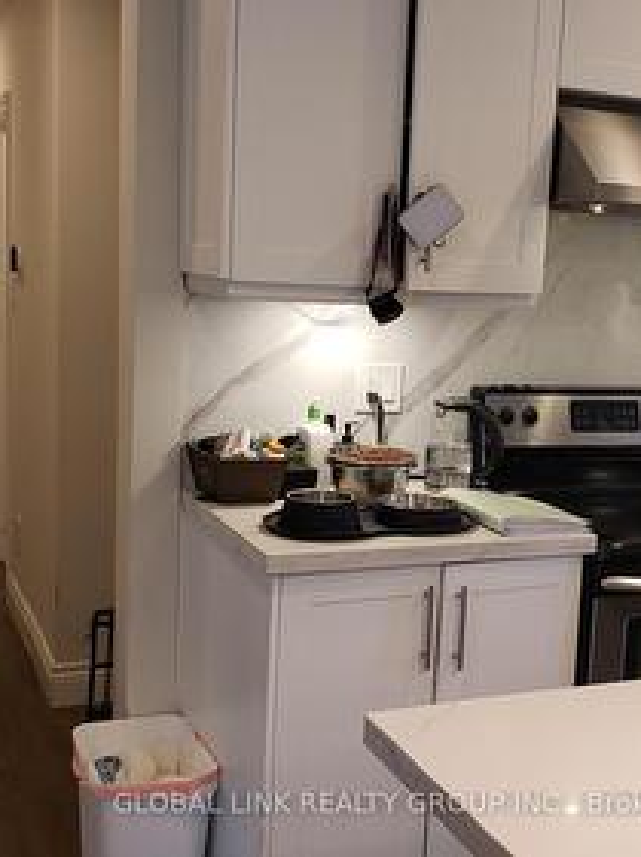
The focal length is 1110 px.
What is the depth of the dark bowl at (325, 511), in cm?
232.2
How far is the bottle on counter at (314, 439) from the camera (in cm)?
276.8
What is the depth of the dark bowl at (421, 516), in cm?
244.7
